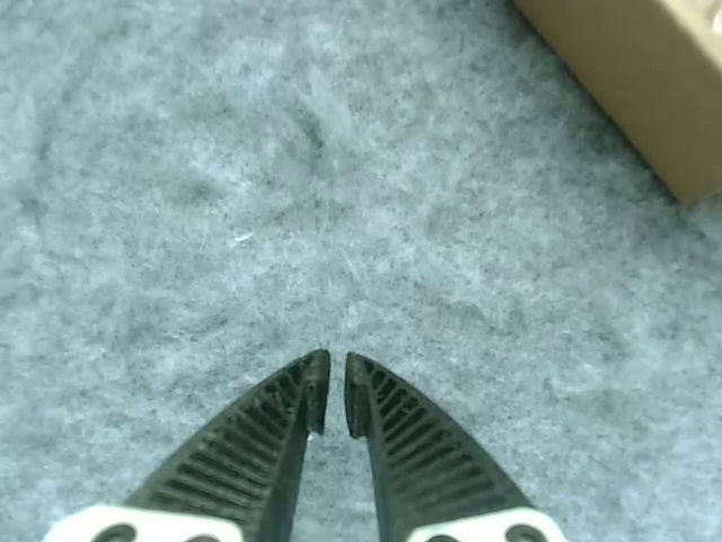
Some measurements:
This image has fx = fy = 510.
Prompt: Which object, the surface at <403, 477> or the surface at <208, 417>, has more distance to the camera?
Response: The surface at <208, 417>.

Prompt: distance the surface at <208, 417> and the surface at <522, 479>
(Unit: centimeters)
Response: That's roughly 9 cm.

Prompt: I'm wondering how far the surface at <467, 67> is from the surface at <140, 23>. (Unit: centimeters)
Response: Roughly 10 cm.

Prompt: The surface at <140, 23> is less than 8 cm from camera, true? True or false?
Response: False.

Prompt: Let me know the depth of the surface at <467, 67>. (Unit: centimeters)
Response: 15 cm or so.

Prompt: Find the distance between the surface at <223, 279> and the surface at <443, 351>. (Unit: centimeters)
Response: roughly 7 cm

